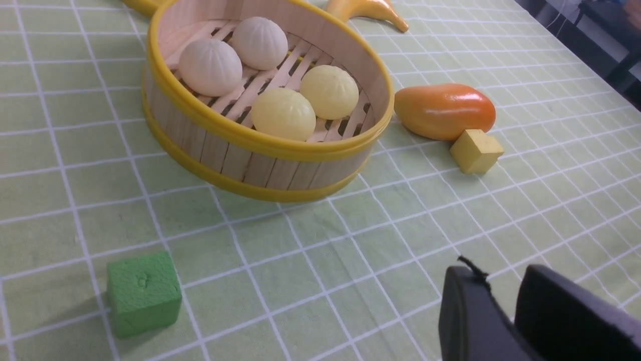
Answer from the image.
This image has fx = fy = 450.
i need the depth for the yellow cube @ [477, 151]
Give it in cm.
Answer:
48.1 cm
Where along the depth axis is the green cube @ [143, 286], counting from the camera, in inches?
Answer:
10.3 in
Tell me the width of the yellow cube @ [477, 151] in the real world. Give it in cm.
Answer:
4.7 cm
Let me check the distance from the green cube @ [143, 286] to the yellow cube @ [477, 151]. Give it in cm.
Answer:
35.9 cm
